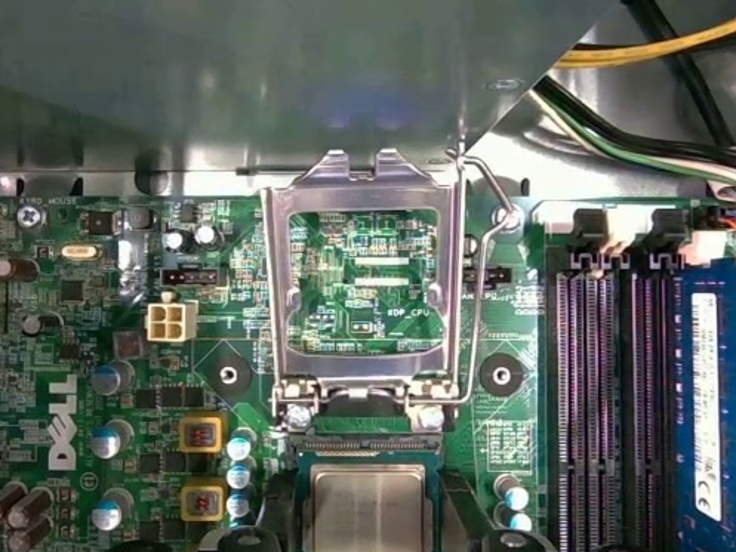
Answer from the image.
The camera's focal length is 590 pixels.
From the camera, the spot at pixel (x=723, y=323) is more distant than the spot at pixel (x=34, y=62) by 5.9 cm.
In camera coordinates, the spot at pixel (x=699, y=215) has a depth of 16.7 cm.
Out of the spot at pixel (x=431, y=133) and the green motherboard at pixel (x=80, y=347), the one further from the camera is the green motherboard at pixel (x=80, y=347).
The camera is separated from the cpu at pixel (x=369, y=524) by 15.6 cm.
